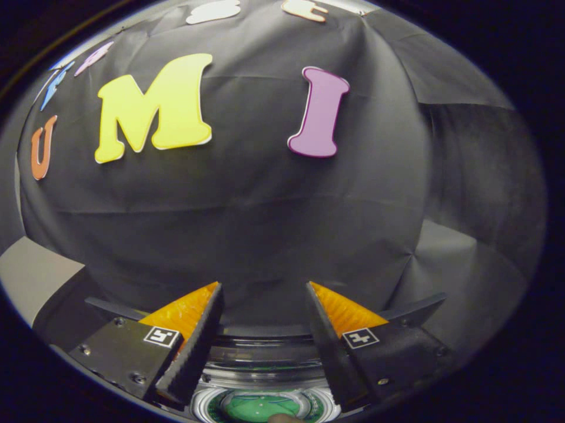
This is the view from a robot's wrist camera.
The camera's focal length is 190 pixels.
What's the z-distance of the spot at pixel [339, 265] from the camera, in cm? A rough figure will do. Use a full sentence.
Looking through the camera, the spot at pixel [339, 265] is about 64 cm away.
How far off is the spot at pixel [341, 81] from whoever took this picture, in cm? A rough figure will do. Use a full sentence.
The camera is separated from the spot at pixel [341, 81] by 39 cm.
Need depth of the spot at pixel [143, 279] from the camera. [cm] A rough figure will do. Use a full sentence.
The spot at pixel [143, 279] is at a depth of 53 cm.
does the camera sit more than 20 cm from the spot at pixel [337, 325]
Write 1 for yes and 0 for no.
0
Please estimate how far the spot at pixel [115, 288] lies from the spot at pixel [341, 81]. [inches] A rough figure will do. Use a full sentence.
A string stretched from the spot at pixel [115, 288] to the spot at pixel [341, 81] would measure 46 in.
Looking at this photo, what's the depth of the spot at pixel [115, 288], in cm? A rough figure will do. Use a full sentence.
The spot at pixel [115, 288] lies at roughly 52 cm from the camera.
